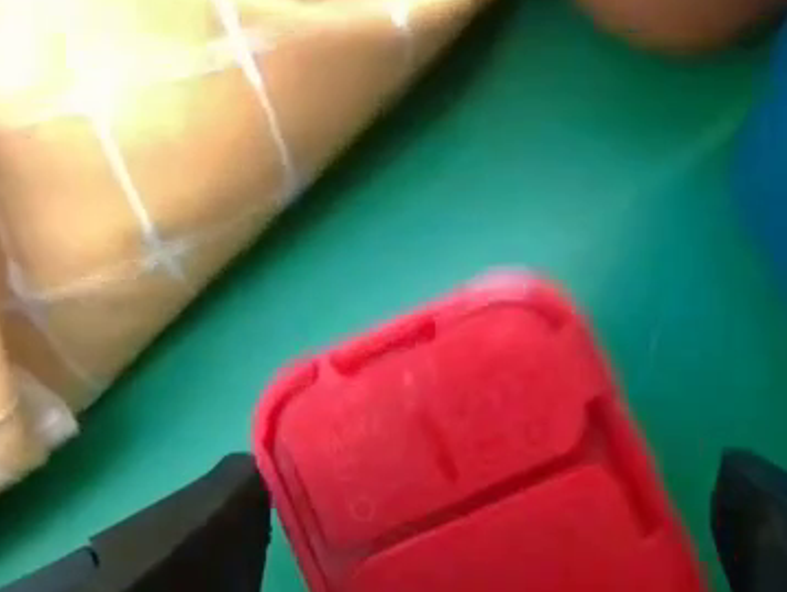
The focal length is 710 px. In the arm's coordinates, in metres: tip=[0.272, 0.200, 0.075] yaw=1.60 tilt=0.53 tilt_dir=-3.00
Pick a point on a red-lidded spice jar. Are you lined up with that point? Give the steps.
Red-lidded spice jar: pixel (482, 546)
Spot straight below the gripper: (490, 491)
Offset right in the picture ≈ -0.001 m
Offset up in the picture ≈ -0.007 m
Picture right, in the arm's axes = (cos(yaw), sin(yaw)) = (cos(1.60), sin(1.60)) = (-0.029, 1.000)
Picture up, in the arm's axes = (-sin(yaw), cos(yaw)) = (-1.000, -0.029)
Move = offset right × picture right + offset up × picture up = -0.001 × (-0.029, 1.000) + (-0.007) × (-1.000, -0.029) = (0.007, -0.001) m
Target = tip + move = (0.272, 0.200) + (0.007, -0.001) = (0.279, 0.199) m
Distance to move = √(0.007² + (-0.001)²) = 0.007 m
Lined up (within 0.02 m)? 0.007 < 0.02, so yes
